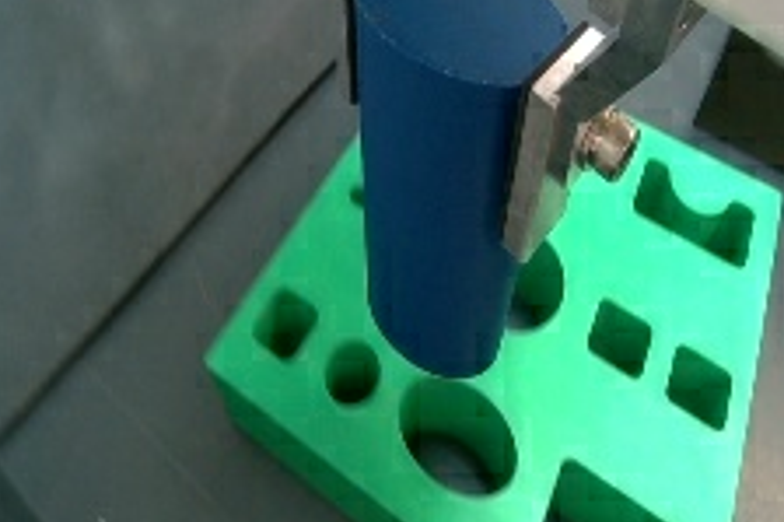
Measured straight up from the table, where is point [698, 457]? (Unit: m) 0.049
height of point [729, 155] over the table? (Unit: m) 0.000
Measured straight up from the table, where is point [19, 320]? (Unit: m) 0.028
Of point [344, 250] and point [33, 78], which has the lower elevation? point [344, 250]
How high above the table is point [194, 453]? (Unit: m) 0.000
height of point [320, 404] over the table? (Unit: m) 0.049
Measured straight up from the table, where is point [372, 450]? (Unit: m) 0.049
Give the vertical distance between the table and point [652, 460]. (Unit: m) 0.050
